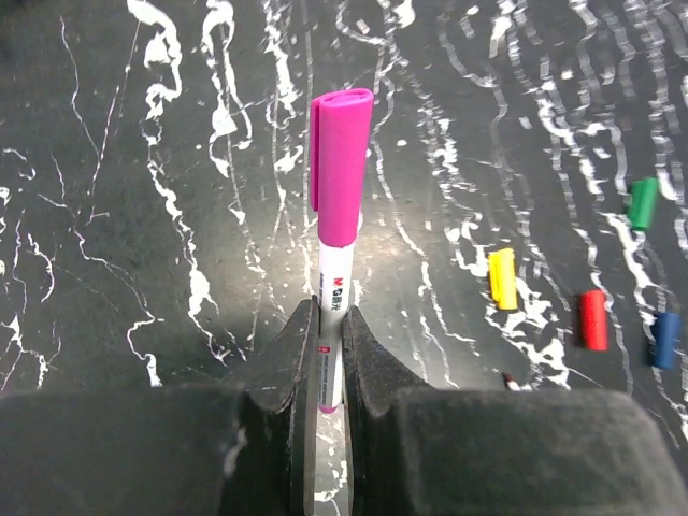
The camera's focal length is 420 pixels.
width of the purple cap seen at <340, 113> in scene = 13 mm
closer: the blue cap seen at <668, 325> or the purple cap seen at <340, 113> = the purple cap
